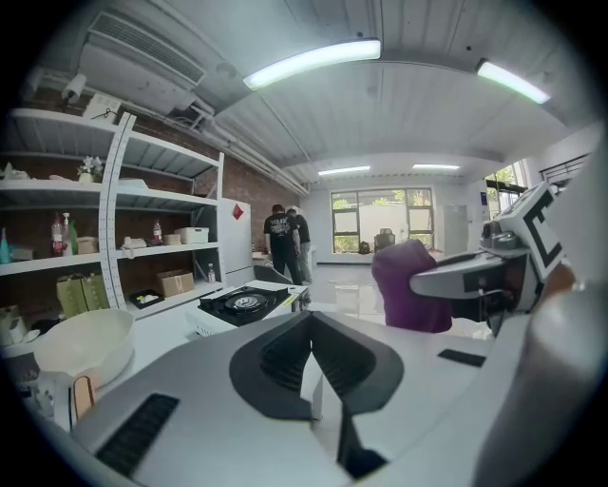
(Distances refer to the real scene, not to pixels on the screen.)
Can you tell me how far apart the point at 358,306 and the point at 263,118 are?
3.360m

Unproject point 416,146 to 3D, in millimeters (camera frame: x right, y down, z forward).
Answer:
(2299, -2009, 2233)

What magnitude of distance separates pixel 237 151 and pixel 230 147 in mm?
157

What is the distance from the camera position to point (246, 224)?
178.3 centimetres

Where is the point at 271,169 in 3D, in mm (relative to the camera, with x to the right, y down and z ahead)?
(-771, -1588, 2880)

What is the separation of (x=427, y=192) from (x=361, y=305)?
15.016 feet

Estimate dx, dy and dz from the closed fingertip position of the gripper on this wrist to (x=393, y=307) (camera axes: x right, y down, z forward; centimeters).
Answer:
(10.2, 2.9, 4.7)

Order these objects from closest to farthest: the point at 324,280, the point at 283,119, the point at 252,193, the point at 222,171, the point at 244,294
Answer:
the point at 244,294 → the point at 283,119 → the point at 222,171 → the point at 252,193 → the point at 324,280

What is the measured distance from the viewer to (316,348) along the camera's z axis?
0.315 ft

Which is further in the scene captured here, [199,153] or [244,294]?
[199,153]

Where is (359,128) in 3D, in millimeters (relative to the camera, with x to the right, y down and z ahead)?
(934, -2016, 2064)

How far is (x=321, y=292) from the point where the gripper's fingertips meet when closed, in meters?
2.851

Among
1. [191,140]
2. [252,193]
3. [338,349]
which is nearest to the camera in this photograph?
[338,349]

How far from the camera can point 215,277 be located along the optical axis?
1.393 m

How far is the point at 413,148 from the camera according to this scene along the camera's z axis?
226.1 centimetres

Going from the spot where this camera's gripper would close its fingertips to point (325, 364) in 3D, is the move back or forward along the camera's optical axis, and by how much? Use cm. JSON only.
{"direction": "back", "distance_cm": 2.7}

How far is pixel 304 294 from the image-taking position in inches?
19.62

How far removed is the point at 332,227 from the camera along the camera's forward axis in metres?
5.024

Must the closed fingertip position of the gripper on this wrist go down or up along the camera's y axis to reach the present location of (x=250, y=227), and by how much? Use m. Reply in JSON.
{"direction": "up", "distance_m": 0.254}

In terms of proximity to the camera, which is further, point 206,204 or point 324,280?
point 324,280

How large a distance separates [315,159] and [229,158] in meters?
1.788

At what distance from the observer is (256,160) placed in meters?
2.413

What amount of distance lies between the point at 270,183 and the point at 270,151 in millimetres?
795

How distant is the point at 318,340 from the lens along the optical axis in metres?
0.095

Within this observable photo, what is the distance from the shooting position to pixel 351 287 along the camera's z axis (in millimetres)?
2924

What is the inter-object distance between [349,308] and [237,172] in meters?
3.062

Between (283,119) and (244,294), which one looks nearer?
(244,294)
